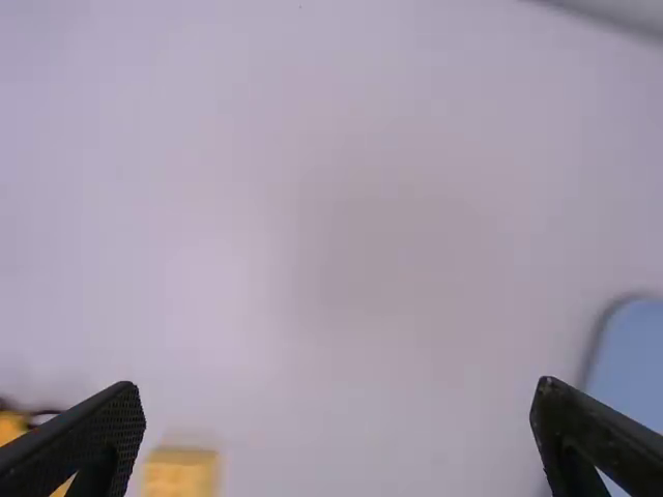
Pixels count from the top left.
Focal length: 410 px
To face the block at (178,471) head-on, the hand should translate 4 in to the left and 7 in down.
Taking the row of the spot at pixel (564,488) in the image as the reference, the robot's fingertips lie above it.
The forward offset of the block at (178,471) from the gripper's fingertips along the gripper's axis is 5 in.
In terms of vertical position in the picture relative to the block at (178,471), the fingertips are further up.
